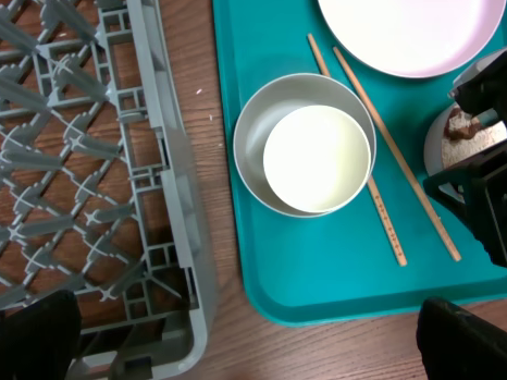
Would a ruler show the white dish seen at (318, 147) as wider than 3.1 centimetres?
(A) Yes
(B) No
A
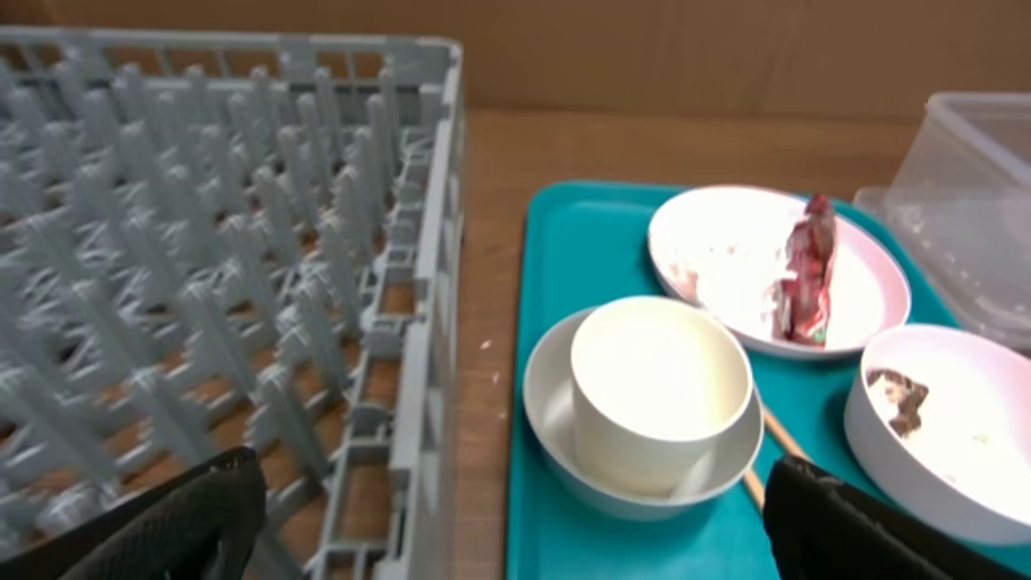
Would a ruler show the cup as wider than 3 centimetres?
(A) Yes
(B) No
A
